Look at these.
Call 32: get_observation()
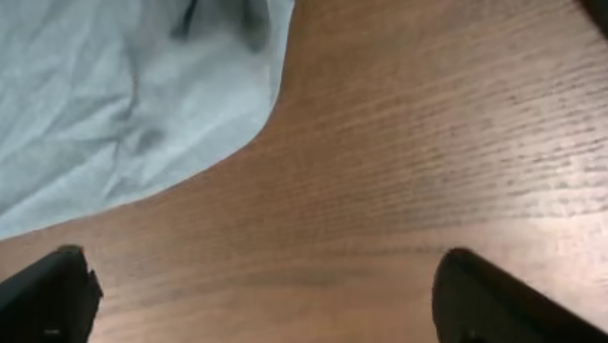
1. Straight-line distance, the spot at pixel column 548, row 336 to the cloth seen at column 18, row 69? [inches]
Straight line: 7 inches.
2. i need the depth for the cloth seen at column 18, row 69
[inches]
Close to 6 inches.
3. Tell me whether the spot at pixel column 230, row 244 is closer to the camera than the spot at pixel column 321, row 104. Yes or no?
No
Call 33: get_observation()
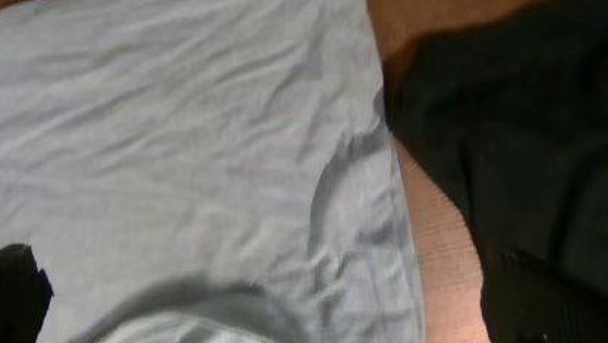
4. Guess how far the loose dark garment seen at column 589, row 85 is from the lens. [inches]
I'd estimate 10 inches.
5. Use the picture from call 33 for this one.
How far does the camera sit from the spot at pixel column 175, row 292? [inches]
11 inches, roughly.
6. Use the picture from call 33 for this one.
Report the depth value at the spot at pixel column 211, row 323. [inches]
The spot at pixel column 211, row 323 sits about 11 inches away.
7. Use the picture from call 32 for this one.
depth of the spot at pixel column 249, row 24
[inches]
6 inches, roughly.
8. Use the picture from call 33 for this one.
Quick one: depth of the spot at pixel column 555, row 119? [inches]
About 10 inches.
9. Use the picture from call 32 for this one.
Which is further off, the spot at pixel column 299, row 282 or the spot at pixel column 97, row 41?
The spot at pixel column 299, row 282 is the farther one.
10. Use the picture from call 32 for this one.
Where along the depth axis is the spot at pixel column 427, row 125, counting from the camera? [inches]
The camera is 7 inches from the spot at pixel column 427, row 125.
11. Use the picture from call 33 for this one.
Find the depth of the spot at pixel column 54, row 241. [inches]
About 11 inches.
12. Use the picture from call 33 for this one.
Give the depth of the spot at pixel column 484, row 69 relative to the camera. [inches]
Approximately 10 inches.
